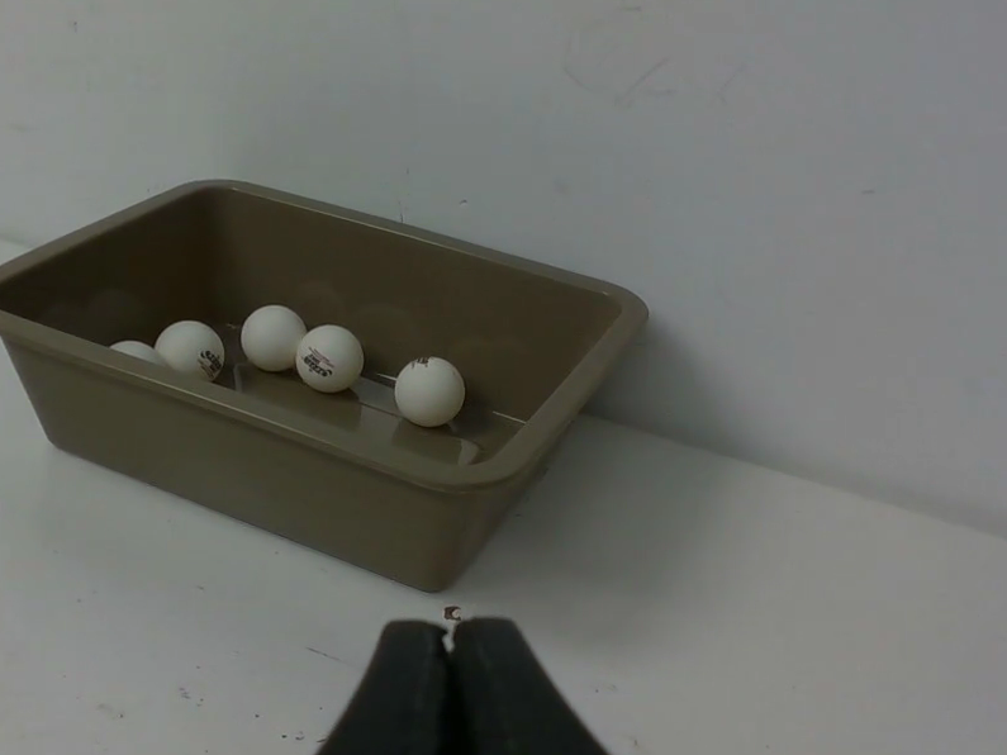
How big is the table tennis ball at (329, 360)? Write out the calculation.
Actual size ~ 4.0 cm
Edge pixels: (329, 324), (329, 392)
Size in the image = 392 - 324 = 68 px
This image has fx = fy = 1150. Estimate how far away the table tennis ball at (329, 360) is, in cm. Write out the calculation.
Distance from the camera = focal length * actual size / size in the image = 1150 * 4.0 / 68 = 67.6 cm
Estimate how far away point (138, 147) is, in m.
0.765
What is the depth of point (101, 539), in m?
0.561
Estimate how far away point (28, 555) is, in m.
0.546
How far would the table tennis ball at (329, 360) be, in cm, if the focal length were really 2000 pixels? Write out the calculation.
Distance from the camera = focal length * actual size / size in the image = 2000 * 4.0 / 68 = 117.6 cm
